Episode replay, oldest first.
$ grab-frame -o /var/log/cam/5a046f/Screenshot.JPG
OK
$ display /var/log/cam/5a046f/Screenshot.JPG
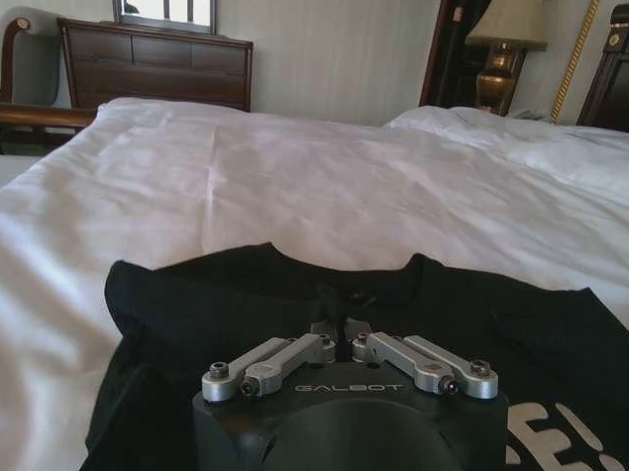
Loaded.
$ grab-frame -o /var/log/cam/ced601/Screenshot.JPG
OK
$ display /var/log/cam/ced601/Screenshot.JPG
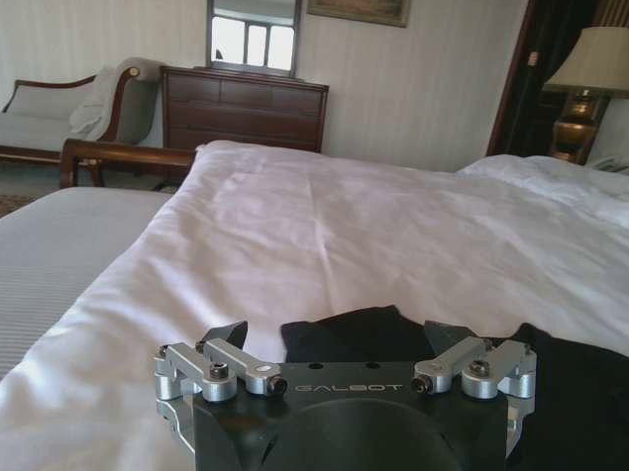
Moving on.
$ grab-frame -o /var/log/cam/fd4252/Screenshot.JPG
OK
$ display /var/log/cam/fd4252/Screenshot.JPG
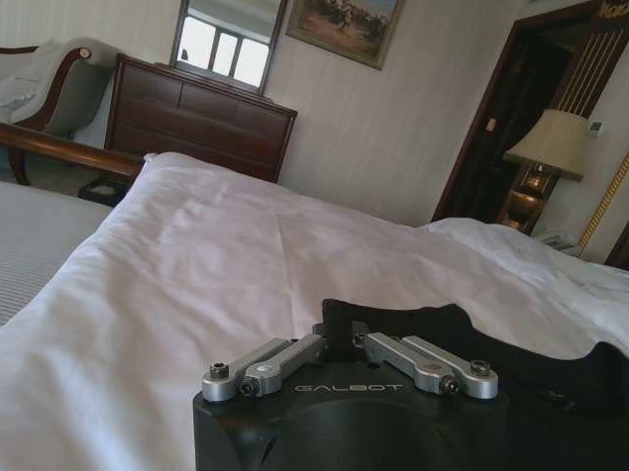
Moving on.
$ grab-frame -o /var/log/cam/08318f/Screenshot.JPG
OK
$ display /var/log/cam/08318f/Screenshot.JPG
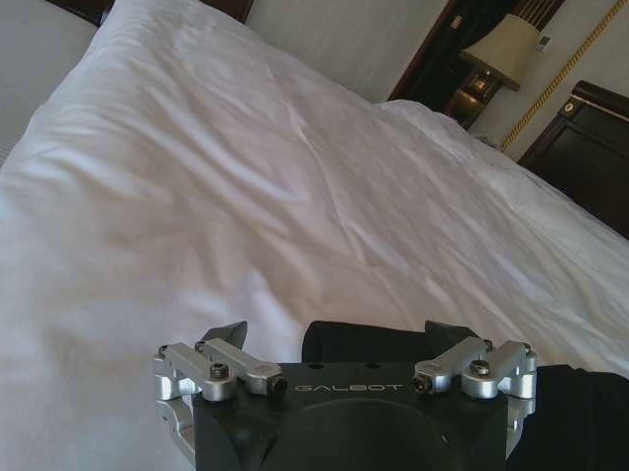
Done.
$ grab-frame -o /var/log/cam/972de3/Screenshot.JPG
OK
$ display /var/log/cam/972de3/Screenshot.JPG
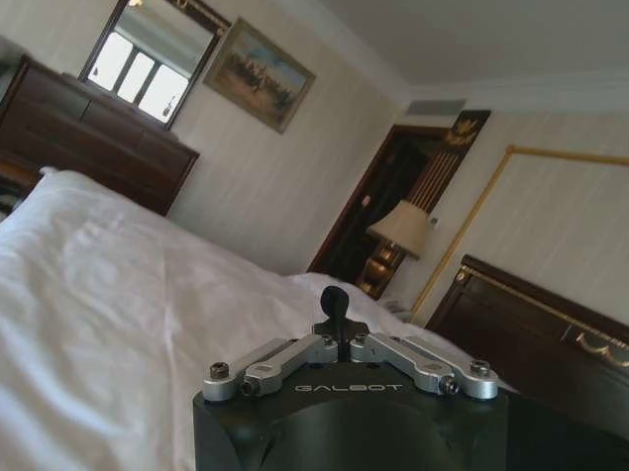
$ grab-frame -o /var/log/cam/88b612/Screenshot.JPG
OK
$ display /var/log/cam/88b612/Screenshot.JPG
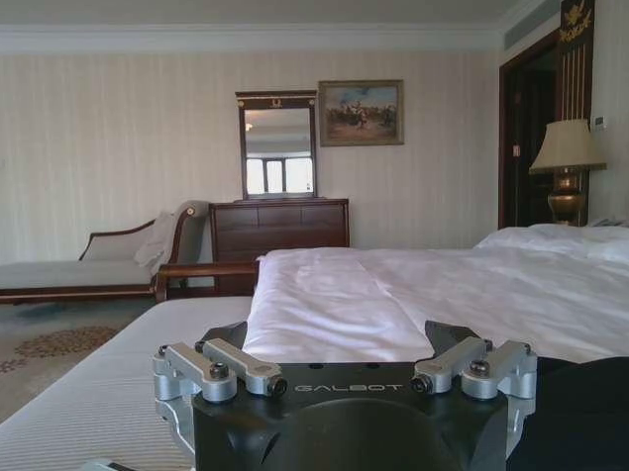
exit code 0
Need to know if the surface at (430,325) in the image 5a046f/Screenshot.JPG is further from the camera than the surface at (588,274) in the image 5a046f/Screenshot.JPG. no
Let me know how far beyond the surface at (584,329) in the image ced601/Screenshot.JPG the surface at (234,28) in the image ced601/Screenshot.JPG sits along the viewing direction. approx. 98.2 inches
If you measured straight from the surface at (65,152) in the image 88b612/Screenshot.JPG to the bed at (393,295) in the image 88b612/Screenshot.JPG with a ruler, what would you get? approx. 149.2 inches
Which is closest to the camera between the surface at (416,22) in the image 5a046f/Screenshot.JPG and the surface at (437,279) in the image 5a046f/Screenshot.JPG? the surface at (437,279) in the image 5a046f/Screenshot.JPG
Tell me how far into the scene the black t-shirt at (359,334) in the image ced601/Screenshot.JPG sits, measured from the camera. approx. 15.1 inches
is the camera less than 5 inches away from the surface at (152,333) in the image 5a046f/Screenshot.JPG no
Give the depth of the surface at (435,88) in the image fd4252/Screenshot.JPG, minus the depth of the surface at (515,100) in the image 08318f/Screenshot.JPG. 30.2 inches
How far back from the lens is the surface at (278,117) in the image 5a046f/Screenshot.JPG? approx. 51.1 inches
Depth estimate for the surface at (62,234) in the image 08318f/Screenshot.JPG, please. approx. 9.6 inches
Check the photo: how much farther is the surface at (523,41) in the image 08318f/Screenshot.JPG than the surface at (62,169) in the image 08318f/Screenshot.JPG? approx. 76.5 inches
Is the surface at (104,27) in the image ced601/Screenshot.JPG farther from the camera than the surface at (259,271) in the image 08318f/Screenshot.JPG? yes
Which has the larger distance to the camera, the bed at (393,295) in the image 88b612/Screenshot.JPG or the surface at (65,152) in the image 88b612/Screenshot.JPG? the surface at (65,152) in the image 88b612/Screenshot.JPG
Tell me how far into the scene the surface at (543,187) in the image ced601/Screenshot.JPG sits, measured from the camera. approx. 49.6 inches
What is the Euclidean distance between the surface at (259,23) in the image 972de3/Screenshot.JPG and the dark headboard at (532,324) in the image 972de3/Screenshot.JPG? approx. 117.9 inches
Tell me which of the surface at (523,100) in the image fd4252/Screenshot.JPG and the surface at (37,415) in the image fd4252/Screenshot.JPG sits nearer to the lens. the surface at (37,415) in the image fd4252/Screenshot.JPG
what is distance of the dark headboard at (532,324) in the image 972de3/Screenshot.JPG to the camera approx. 78.6 inches
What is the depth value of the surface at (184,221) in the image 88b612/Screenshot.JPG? approx. 117.1 inches
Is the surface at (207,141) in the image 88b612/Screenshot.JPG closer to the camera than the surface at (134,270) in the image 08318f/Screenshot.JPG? no
